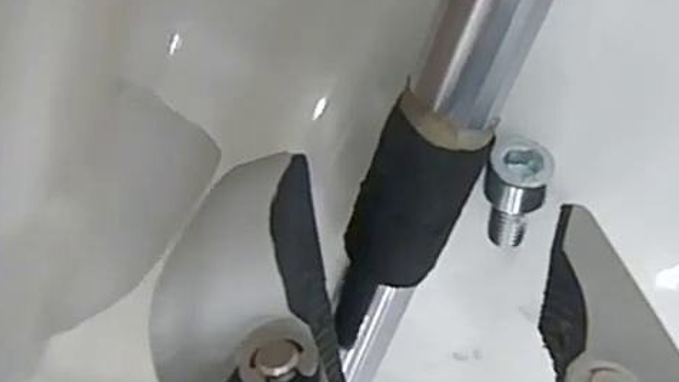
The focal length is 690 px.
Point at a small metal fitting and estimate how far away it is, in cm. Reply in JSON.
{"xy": [515, 182], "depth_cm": 12.3}
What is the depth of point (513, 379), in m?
0.172
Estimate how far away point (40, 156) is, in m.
0.143
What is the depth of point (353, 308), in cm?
13.3
